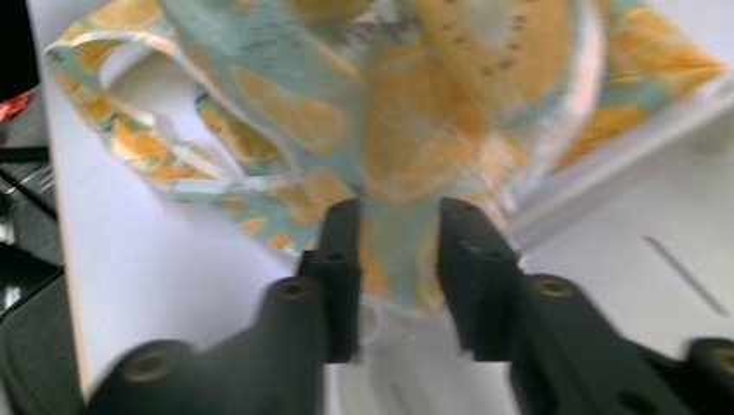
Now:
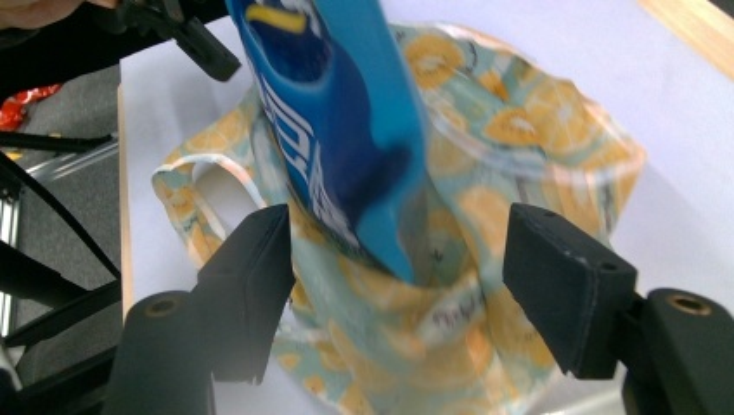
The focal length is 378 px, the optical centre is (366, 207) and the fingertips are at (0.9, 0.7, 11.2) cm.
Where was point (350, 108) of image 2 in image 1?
out of view
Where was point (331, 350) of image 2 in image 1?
[303, 202]
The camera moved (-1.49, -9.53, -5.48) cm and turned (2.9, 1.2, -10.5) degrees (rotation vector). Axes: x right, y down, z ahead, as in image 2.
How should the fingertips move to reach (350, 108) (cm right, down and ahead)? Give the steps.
In image 1: out of view, so can't triangulate
Depth ≈ 12.3 cm
Right of the camera = (x - centre x) × depth / focal length = (350 - 366) × 12.3 / 378 = -0.5 cm
Down from the camera = (y - centre y) × depth / focal length = (108 - 207) × 12.3 / 378 = -3.2 cm
From the fingertips = (right, down, depth) - fingertips = (-0.5, -3.2, 12.3) - (0.9, 0.7, 11.2) = (-1.4, -3.9, 1.1) cm
Would the fingertips close on that exact spot? no
